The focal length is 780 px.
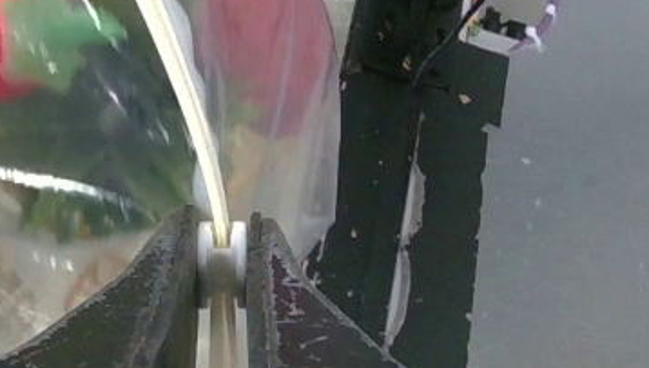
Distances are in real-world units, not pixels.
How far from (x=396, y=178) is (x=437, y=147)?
0.042 m

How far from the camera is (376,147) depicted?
563mm

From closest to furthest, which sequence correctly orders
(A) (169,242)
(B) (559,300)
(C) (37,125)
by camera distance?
(A) (169,242)
(C) (37,125)
(B) (559,300)

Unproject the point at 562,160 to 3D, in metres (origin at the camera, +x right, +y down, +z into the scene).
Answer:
(0.175, -0.018, 0.594)

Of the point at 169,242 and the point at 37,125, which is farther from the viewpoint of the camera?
the point at 37,125

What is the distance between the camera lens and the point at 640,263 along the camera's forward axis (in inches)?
22.62

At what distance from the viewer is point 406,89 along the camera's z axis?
58.8 cm

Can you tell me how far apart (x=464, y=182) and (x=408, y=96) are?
76 millimetres

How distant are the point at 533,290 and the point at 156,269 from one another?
0.468 m

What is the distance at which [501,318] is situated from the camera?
531 mm

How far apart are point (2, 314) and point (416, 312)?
0.846 feet

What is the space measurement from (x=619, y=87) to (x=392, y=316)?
0.277 metres

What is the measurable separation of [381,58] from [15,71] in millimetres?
435

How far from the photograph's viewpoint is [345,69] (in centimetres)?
58.1

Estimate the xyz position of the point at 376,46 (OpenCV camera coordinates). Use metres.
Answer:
(0.038, -0.104, 0.588)

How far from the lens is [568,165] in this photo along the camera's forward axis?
0.594 meters

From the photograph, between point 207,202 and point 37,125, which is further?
point 37,125

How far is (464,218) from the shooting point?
1.816 feet

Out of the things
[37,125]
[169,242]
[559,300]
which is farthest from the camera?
[559,300]

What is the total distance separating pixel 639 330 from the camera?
0.552 meters

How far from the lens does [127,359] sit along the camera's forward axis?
8.1cm

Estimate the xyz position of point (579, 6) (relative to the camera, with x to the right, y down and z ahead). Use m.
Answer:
(0.211, -0.149, 0.663)
